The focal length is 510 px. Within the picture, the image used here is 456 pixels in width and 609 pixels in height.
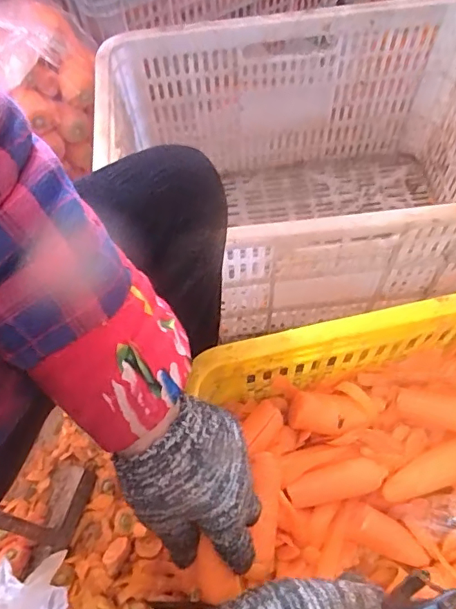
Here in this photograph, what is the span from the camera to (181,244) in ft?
1.23

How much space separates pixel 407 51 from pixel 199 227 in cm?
55.4

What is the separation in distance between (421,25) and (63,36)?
19.24 inches

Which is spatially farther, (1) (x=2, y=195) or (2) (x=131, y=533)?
(2) (x=131, y=533)

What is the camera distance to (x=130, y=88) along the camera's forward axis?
0.73 meters

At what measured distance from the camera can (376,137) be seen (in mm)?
899

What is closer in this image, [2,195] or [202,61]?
[2,195]

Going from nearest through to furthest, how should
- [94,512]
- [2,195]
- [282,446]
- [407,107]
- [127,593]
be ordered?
[2,195], [282,446], [127,593], [94,512], [407,107]

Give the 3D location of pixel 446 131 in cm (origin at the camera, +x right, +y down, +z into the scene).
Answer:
(34.2, -27.1, 81.1)

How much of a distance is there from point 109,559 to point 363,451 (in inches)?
13.70

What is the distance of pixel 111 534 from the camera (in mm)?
650

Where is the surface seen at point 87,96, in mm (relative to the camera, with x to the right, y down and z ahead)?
(-191, -280, 679)

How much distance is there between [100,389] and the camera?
0.29m

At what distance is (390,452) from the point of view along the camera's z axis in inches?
20.02

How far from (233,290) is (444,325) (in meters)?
0.25

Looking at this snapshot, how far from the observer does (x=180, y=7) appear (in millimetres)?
859

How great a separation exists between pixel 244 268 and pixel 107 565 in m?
0.40

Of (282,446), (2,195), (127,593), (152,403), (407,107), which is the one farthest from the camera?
(407,107)

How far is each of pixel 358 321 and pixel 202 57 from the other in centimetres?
47.3

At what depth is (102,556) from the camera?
631 mm

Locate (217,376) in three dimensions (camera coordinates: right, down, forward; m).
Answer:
(-0.011, 0.066, 0.467)

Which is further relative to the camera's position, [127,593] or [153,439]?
[127,593]

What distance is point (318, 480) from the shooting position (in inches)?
19.13
